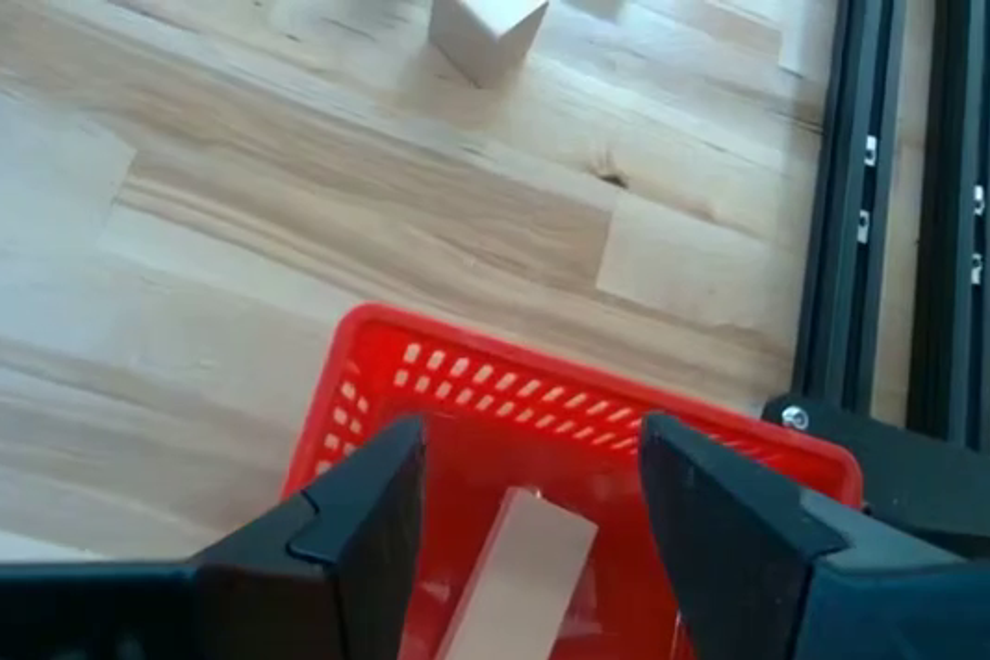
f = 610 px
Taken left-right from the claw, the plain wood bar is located 0.1 cm left.
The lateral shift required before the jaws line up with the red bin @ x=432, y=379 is 2.6 cm left.
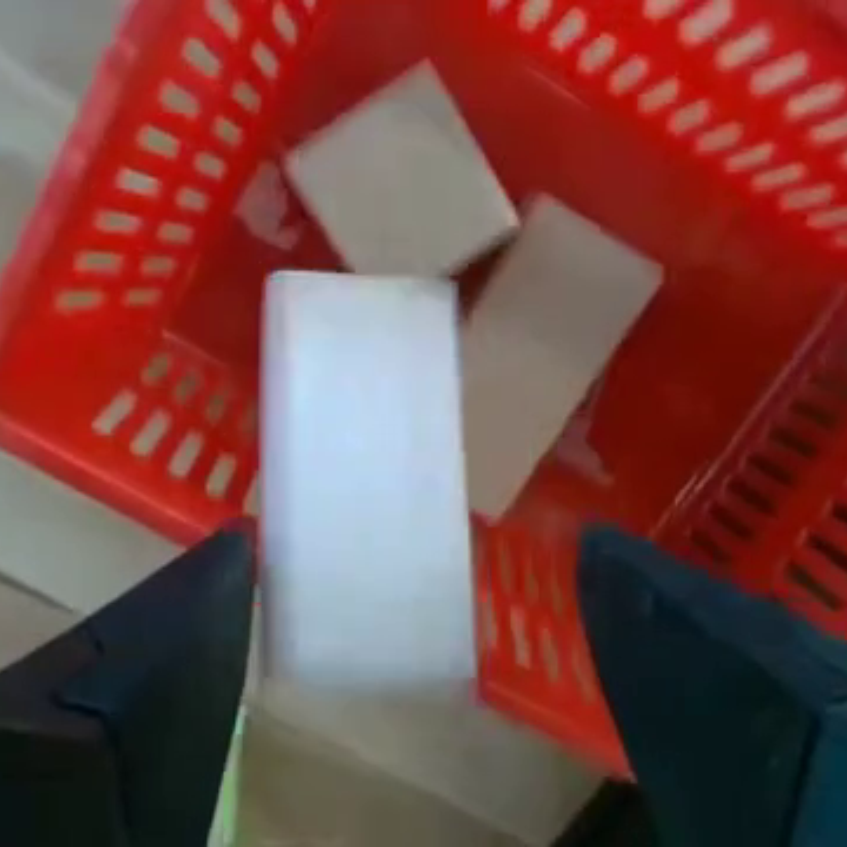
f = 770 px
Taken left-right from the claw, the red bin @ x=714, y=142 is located 5.8 cm right.
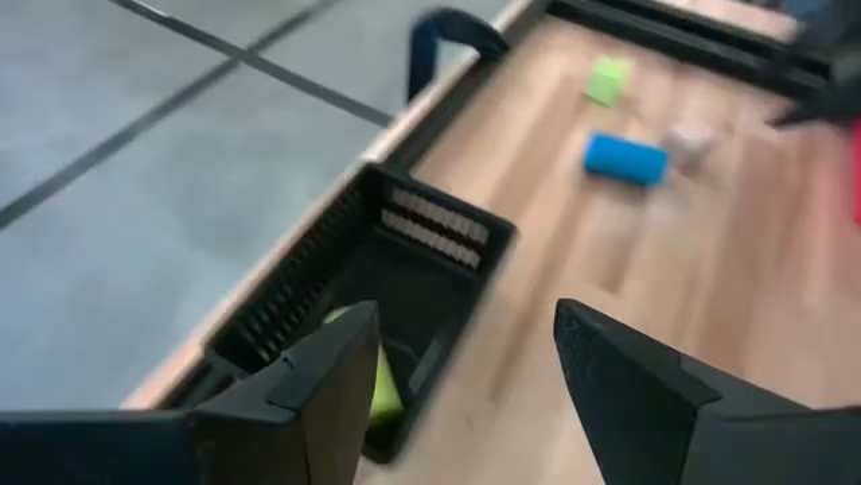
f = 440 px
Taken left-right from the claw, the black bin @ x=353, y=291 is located 6.6 cm left.
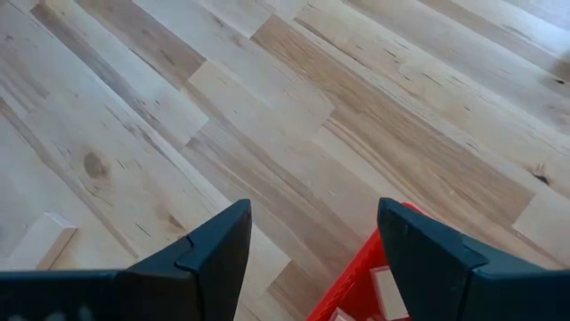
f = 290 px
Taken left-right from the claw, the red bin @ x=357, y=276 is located 3.4 cm right.
